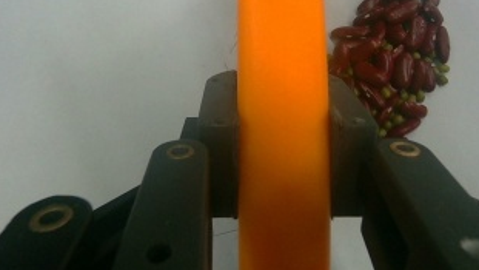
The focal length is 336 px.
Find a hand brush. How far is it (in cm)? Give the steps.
Position in the image: (284, 34)
Endpoints: (237, 103), (328, 103)
Size in pixels = 328 - 237 = 91 px
Physical size ~ 2.2 cm
Distance from the camera = focal length * physical size / size in pixels = 336 * 2.2 / 91 = 8.1 cm
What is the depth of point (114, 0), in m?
0.175
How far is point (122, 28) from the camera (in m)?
0.171
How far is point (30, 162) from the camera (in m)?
0.161
